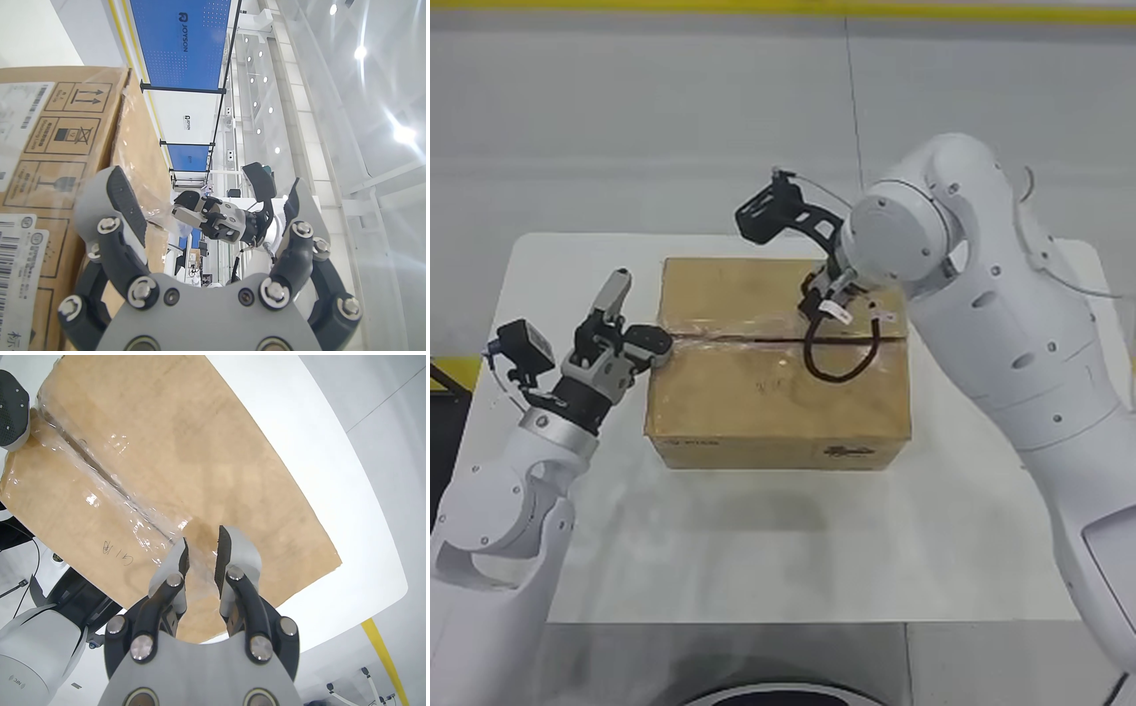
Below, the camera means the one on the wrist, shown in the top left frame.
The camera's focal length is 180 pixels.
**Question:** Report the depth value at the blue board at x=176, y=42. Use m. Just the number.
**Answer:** 1.8

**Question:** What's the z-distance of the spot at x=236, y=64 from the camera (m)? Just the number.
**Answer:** 9.5

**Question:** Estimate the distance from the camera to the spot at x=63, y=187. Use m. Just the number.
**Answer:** 0.1

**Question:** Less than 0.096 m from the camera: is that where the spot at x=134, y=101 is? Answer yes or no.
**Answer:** no

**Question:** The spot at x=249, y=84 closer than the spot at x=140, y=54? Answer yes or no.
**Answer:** no

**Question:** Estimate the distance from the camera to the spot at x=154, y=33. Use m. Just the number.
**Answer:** 1.8

